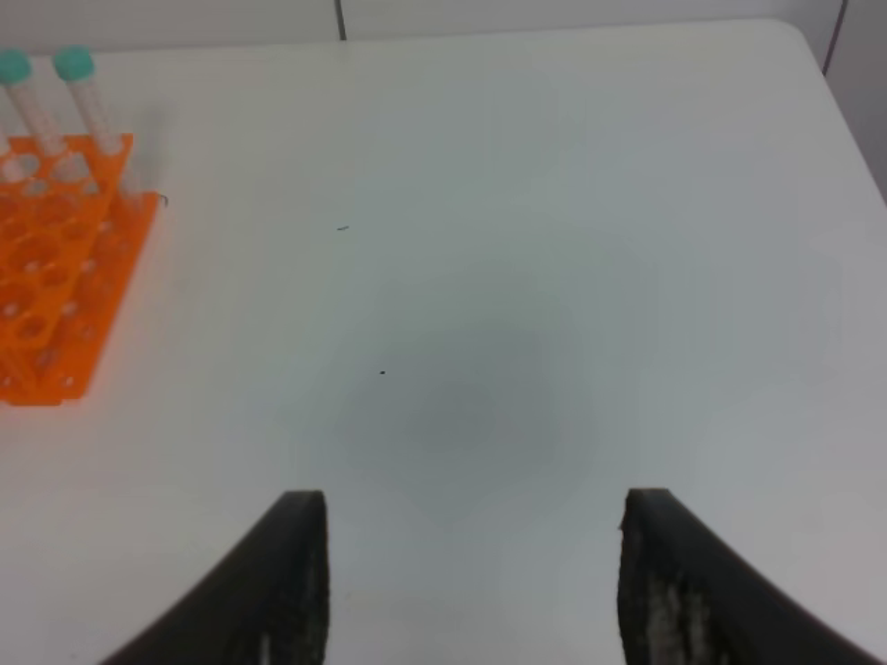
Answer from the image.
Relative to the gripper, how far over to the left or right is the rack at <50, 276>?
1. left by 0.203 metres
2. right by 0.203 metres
1
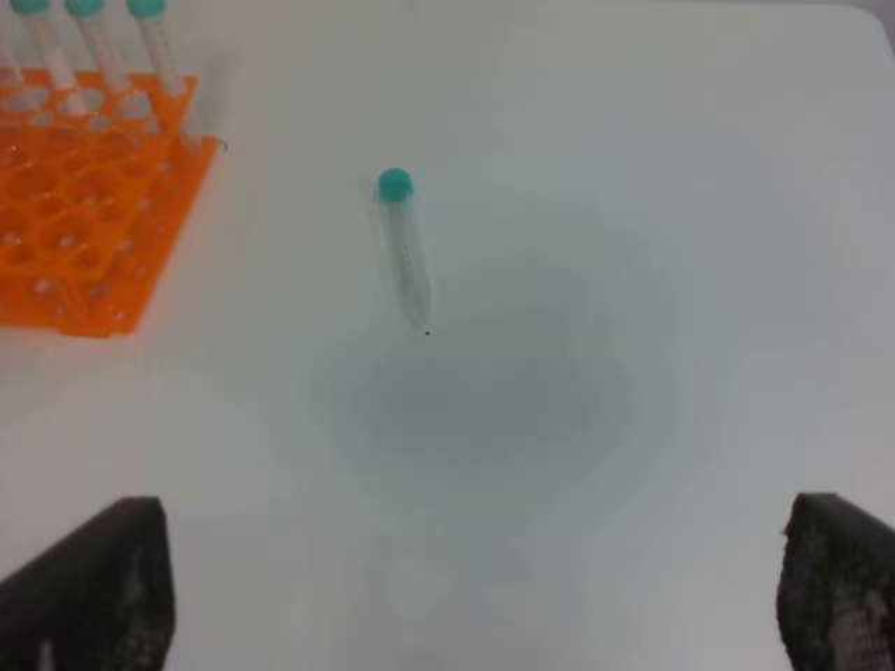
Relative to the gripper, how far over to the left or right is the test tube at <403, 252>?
left by 0.019 metres
